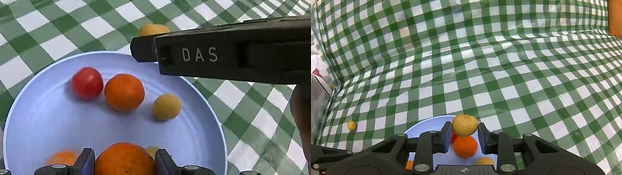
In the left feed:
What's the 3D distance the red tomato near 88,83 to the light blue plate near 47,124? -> 5cm
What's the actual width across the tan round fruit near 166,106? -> 3cm
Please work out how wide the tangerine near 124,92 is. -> 4cm
